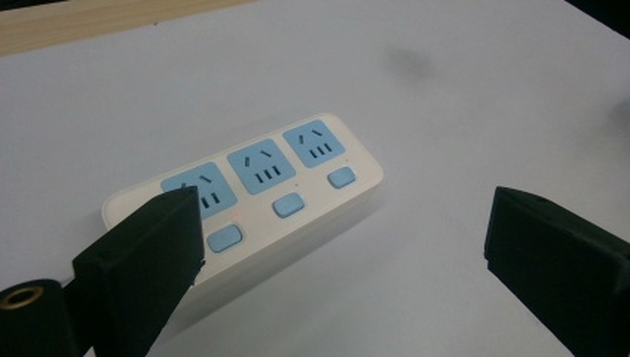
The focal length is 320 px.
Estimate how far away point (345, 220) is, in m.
0.234
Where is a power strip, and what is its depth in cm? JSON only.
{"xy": [278, 183], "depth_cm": 20.3}
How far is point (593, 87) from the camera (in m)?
0.396
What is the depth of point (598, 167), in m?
0.320
